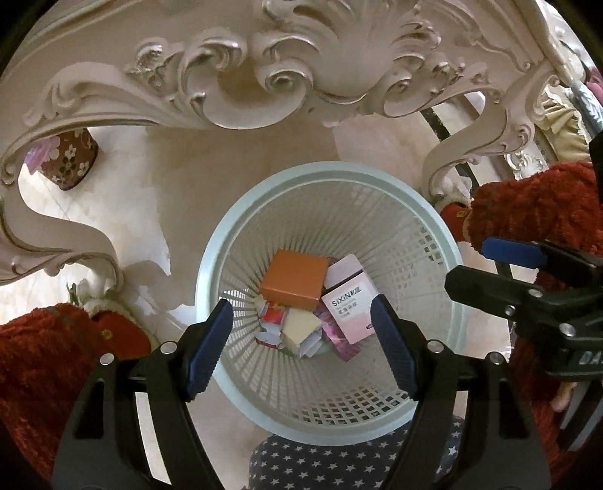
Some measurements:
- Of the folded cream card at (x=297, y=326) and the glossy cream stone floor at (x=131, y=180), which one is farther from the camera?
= glossy cream stone floor
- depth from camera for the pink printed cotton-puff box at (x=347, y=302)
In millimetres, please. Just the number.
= 270
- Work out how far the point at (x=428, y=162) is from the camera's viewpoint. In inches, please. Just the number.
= 16.4
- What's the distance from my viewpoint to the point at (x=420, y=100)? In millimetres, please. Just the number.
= 161
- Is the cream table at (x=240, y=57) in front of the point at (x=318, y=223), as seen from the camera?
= Yep.
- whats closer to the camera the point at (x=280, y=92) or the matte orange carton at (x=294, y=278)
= point at (x=280, y=92)
